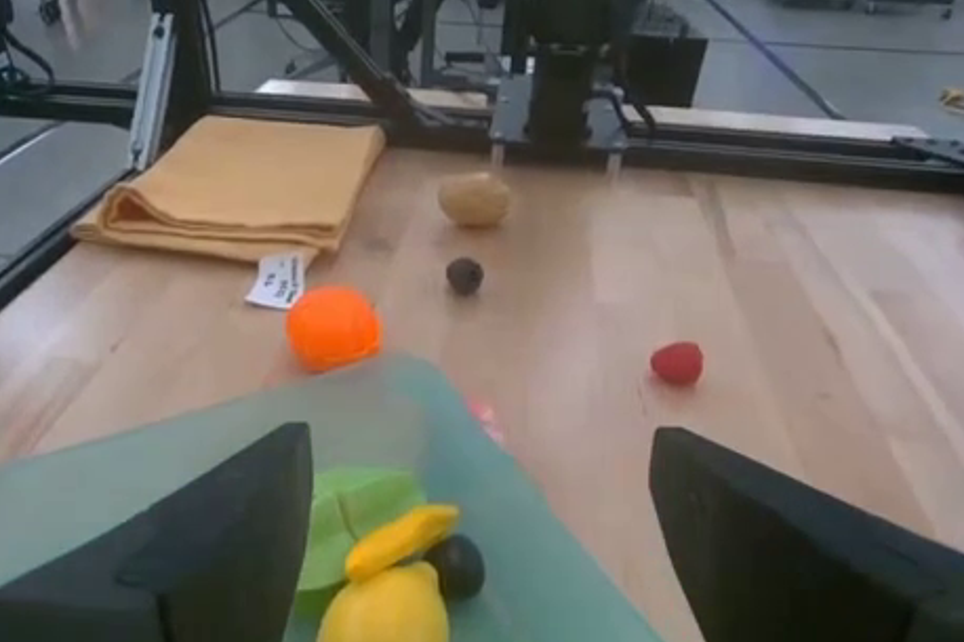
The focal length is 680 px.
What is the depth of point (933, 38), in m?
4.043
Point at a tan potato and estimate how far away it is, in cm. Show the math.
Pixel: (476, 194)
Edge pixels: (438, 199), (508, 199)
Size in pixels = 508 - 438 = 70 px
Actual size ~ 5.2 cm
Distance from the camera = focal length * actual size / size in pixels = 680 * 5.2 / 70 = 50.5 cm
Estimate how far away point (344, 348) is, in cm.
36.8
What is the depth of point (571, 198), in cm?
57.4
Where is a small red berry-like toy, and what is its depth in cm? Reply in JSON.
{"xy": [676, 360], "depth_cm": 37.5}
